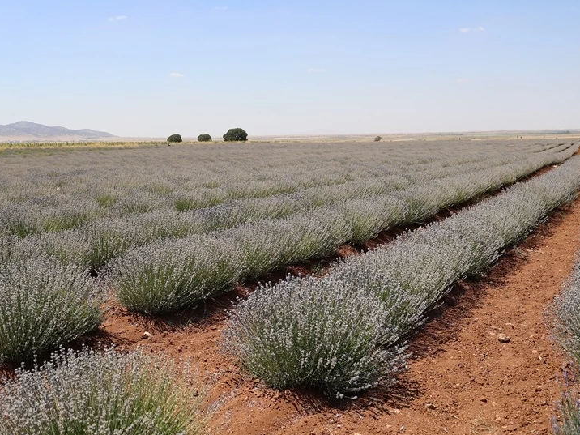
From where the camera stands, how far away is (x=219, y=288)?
4.72 meters

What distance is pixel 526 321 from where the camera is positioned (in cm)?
474

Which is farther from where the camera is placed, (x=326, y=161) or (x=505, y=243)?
(x=326, y=161)

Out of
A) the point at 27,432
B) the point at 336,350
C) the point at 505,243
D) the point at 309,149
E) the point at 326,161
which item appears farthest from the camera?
the point at 309,149

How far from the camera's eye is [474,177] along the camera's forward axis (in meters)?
13.3

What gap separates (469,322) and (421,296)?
2.25 ft

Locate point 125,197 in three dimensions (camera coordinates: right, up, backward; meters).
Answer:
(-3.29, 0.40, -8.95)

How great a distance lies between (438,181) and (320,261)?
6.40 meters

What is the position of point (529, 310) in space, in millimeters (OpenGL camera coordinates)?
(2290, -887, -5056)

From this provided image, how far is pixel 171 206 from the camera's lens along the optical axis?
8686 mm

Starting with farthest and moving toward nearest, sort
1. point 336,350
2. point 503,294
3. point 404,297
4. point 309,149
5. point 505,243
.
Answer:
point 309,149 → point 505,243 → point 503,294 → point 404,297 → point 336,350

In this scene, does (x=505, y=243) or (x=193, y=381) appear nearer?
(x=193, y=381)

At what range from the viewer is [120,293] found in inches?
170

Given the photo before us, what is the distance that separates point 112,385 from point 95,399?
0.10 meters

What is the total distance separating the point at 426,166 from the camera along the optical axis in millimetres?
18811

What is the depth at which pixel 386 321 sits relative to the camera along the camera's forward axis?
3.82 m

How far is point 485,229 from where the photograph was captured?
6.56 meters

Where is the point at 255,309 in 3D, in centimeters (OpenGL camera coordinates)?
(-25, -64, -332)

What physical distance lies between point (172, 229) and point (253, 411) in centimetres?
362

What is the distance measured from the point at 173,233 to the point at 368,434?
4.06 meters

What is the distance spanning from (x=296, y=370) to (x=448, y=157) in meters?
23.4

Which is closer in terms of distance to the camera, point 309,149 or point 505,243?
point 505,243

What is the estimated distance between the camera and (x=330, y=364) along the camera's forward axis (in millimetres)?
3013
